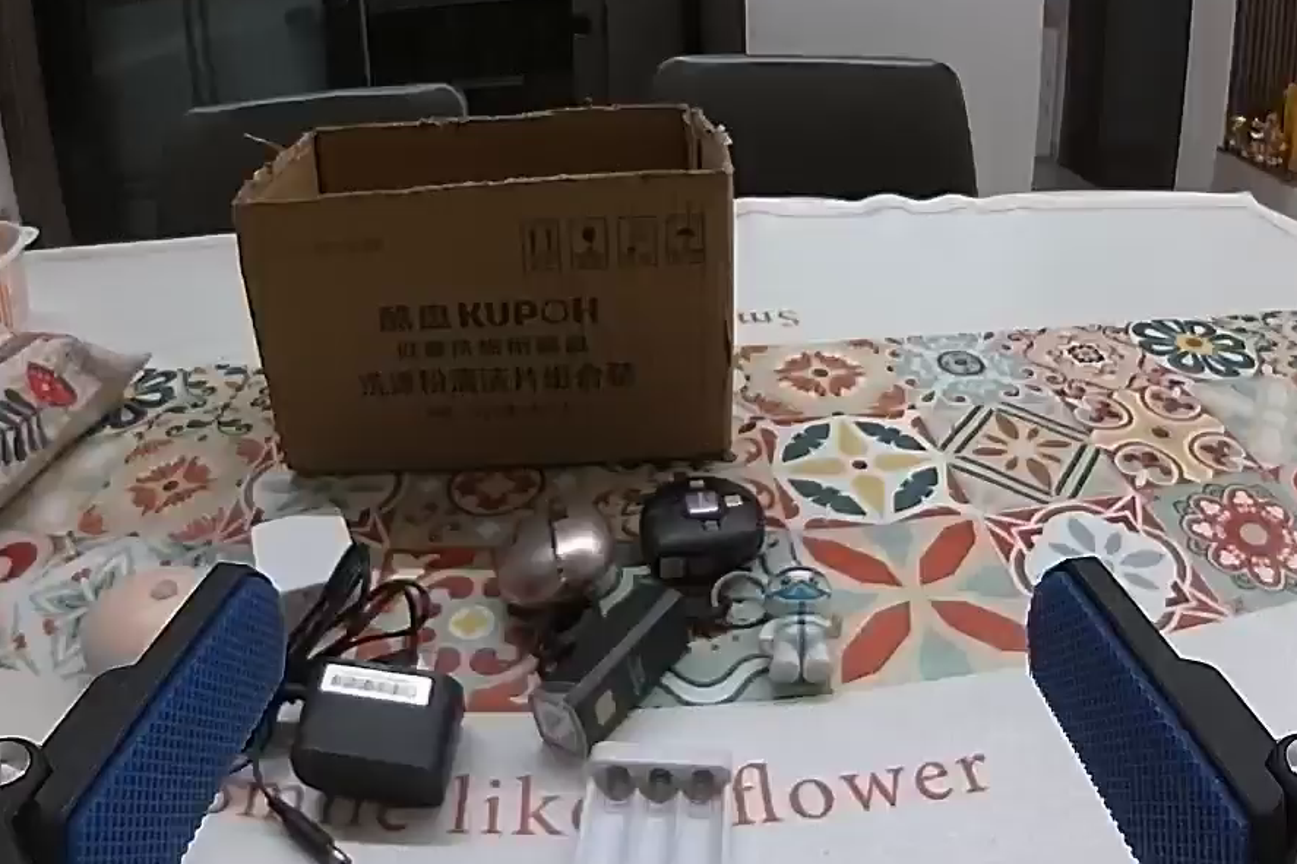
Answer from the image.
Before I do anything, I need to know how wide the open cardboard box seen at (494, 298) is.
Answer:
22.2 cm
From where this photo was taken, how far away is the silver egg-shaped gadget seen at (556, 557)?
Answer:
32.9 cm
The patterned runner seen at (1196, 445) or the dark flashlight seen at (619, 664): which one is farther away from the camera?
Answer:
the patterned runner
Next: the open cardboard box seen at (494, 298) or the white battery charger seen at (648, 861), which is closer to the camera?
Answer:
the white battery charger
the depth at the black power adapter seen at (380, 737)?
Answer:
25.5 cm
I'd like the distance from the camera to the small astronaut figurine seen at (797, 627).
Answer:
31.3 cm
